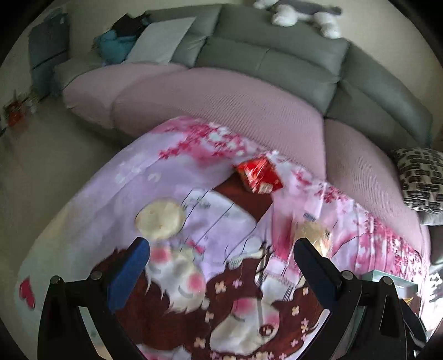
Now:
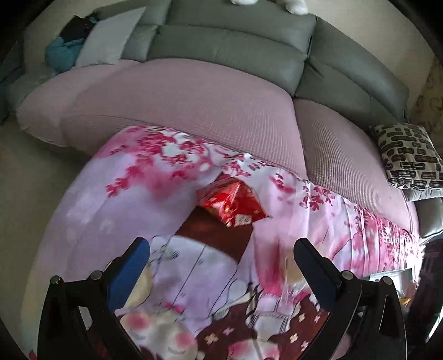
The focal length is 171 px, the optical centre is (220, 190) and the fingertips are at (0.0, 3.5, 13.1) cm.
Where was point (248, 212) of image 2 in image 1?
[270, 182]
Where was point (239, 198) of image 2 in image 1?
[265, 171]
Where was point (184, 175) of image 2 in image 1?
[223, 155]
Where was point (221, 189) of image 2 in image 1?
[252, 161]
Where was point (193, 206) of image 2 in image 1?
[228, 175]
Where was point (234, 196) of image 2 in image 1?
[261, 168]
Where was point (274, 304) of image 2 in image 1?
[282, 268]
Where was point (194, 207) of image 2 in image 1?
[228, 176]
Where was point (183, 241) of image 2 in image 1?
[216, 197]
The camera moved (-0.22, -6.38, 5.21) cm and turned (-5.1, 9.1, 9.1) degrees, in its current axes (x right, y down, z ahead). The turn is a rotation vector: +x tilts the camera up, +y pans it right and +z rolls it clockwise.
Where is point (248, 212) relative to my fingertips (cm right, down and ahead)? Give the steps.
In image 1: (270, 182)
Lens distortion: small
Corrected for the turn = (270, 182) rotated by (5.1, -9.1, -9.1) degrees = (239, 162)
Parallax in y = 162 - 212 = -50 px
Pixels from centre = 162 - 190 = -28 px
Depth = (focal length * move down - pixels from centre * move ahead) / parallax = (171 * (-6.38) - (-28) * 5.21) / (-50) = (-1090.98 - (-145.88)) / (-50) = -945.1 / (-50) = 18.9 cm
Right of the camera = (x - centre x) * depth / focal length = (248 - 220) * 18.9 / 171 = 3.1 cm
Down from the camera = (y - centre y) * depth / focal length = (212 - 190) * 18.9 / 171 = 2.4 cm
Offset = (right, down, depth) - fingertips = (3.1, 2.4, 18.9) - (0.0, 3.5, 13.1) = (3.1, -1.1, 5.8) cm
Between the fingers? no
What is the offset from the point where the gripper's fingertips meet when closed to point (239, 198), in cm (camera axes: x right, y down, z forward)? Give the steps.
In image 1: (265, 171)
Lens distortion: small
Corrected for the turn = (265, 171) rotated by (5.1, -9.1, -9.1) degrees = (233, 151)
Parallax in y = 151 - 198 = -47 px
Pixels from centre = 151 - 190 = -39 px
Depth = (focal length * move down - pixels from centre * move ahead) / parallax = (171 * (-6.38) - (-39) * 5.21) / (-47) = (-1090.98 - (-203.19)) / (-47) = -887.79 / (-47) = 18.9 cm
Right of the camera = (x - centre x) * depth / focal length = (239 - 220) * 18.9 / 171 = 2.1 cm
Down from the camera = (y - centre y) * depth / focal length = (198 - 190) * 18.9 / 171 = 0.9 cm
Offset = (right, down, depth) - fingertips = (2.1, 0.9, 18.9) - (0.0, 3.5, 13.1) = (2.1, -2.6, 5.8) cm
Between the fingers? no
